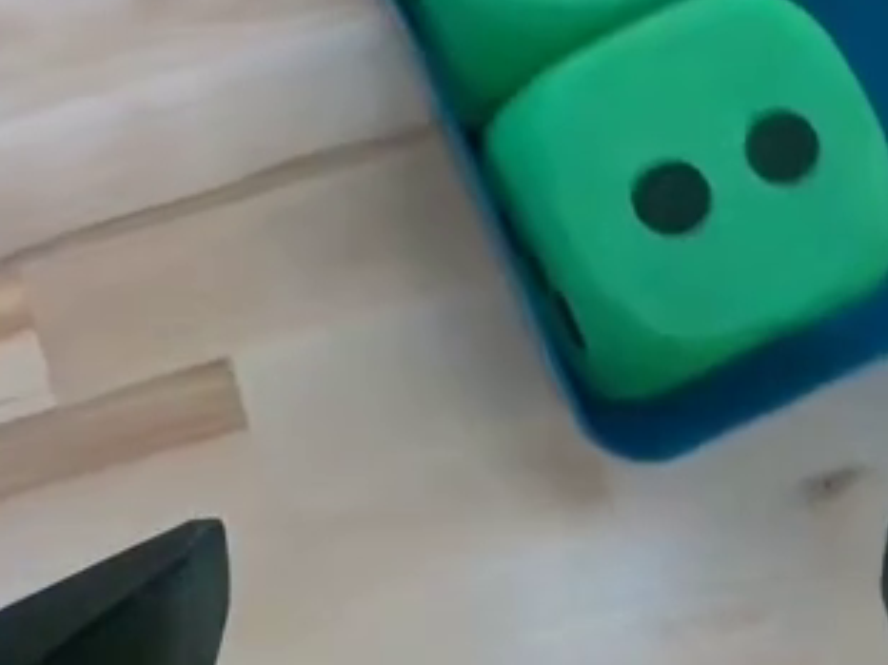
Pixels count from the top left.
1. Should someone behind the camera, looking the same way, grab the bright green die at (689, 152) with their right or left hand to avoid reaching across their body?
right
2. If this photo were placed immediately to the left of another photo, would the bright green die at (689, 152) be closer to the join than to this photo's outer edge?
yes
